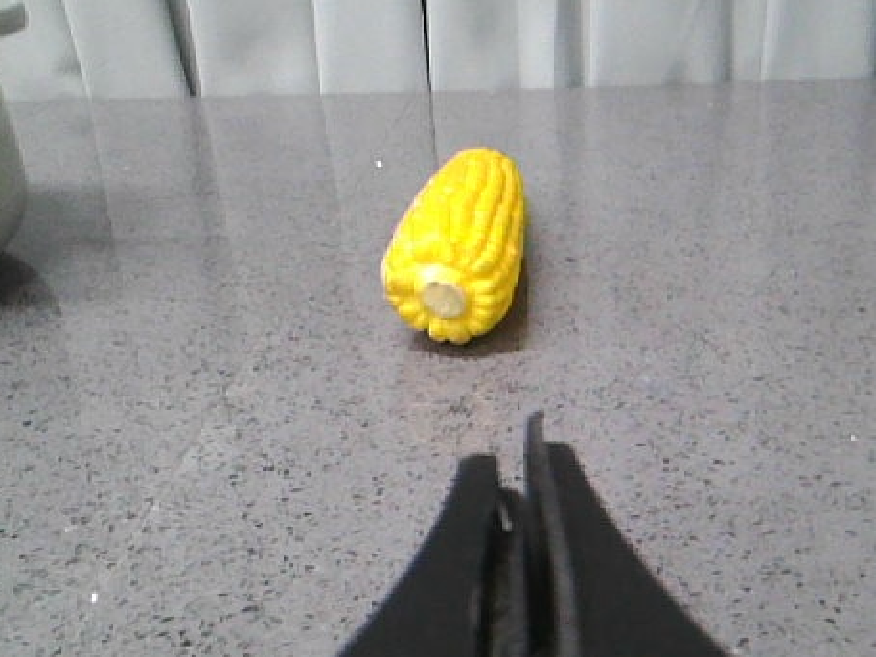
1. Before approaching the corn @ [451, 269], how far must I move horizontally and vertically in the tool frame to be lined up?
left 0.9 inches / down 2.0 inches
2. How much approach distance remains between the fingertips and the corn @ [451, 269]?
8.7 inches
